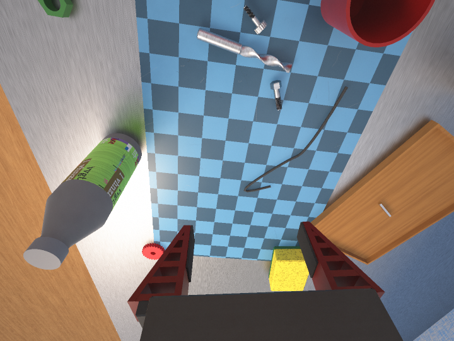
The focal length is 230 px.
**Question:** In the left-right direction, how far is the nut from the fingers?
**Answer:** 18.8 cm left, roughly.

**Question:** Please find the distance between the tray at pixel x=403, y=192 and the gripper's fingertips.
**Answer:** 40.3 cm from the fingertips.

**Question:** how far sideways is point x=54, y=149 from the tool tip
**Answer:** 27.0 cm left to line up with point x=54, y=149.

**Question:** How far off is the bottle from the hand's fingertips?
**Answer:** Something like 18.5 cm.

